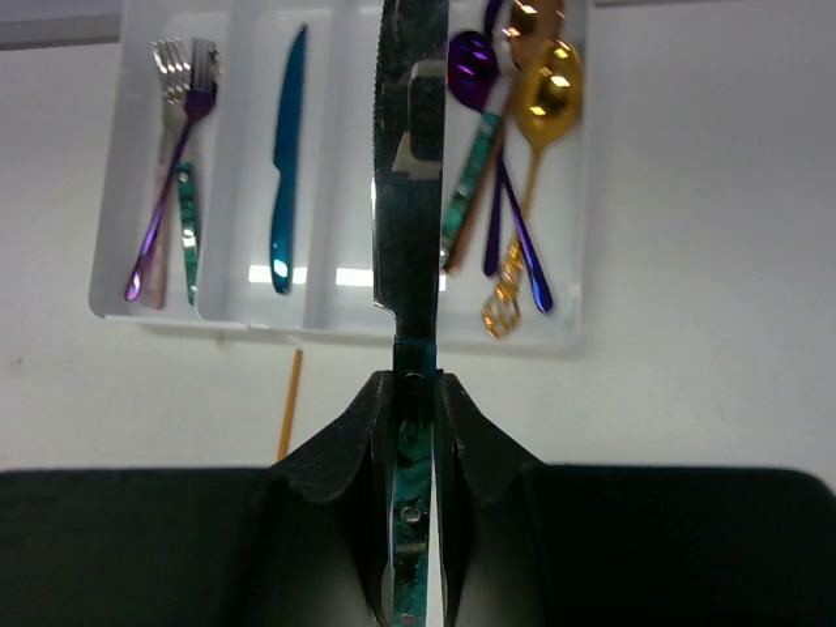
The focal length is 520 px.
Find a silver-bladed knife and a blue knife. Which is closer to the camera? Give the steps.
Silver-bladed knife: at (410, 157), depth: about 10.9 cm
Blue knife: at (285, 157), depth: about 39.7 cm
Depths: 10.9 < 39.7
Closer to the camera: silver-bladed knife
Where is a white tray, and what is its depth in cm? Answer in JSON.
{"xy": [342, 307], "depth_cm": 38.0}
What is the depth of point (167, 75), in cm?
42.1
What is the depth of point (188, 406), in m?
0.40
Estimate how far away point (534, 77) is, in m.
0.35
